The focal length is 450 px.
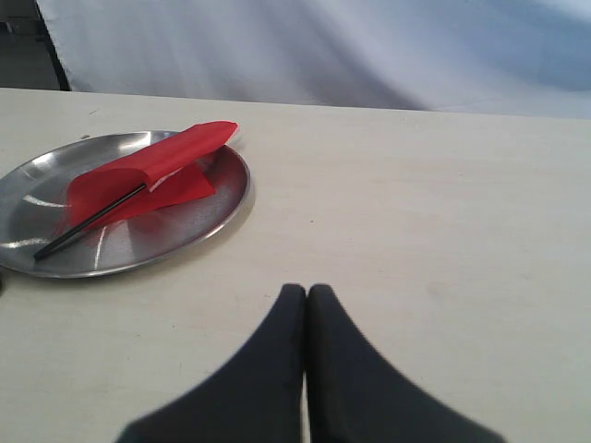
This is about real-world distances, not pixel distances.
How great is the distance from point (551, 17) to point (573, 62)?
0.406ft

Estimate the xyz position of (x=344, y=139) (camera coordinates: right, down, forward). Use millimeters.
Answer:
(67, -85, 606)

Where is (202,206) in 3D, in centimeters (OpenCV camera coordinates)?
(-9.6, 0.3, 47.6)

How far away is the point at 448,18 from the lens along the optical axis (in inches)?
41.41

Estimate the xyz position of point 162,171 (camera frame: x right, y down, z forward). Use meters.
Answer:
(-0.135, -0.033, 0.468)

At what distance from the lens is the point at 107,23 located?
1.154m

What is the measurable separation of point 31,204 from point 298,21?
81.1cm

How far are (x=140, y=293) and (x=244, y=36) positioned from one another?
2.955ft

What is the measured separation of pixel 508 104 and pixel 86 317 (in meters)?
1.104

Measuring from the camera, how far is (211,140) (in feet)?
1.763

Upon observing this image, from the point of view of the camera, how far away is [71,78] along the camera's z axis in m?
1.252

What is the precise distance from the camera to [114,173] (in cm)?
45.6

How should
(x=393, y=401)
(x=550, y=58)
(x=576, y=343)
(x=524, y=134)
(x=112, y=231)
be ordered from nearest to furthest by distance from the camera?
(x=393, y=401) < (x=576, y=343) < (x=112, y=231) < (x=524, y=134) < (x=550, y=58)

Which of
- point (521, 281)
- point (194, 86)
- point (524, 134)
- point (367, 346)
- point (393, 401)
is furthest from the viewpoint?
point (194, 86)

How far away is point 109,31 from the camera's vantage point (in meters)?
1.166

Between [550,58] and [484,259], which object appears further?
[550,58]

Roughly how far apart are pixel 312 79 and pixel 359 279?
34.25 inches

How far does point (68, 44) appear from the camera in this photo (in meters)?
1.198

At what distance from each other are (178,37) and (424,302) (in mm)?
1012

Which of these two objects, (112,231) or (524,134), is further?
(524,134)

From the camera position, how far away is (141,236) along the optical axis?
432 mm

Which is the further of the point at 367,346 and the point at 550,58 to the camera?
the point at 550,58

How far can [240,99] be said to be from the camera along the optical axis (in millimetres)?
1219
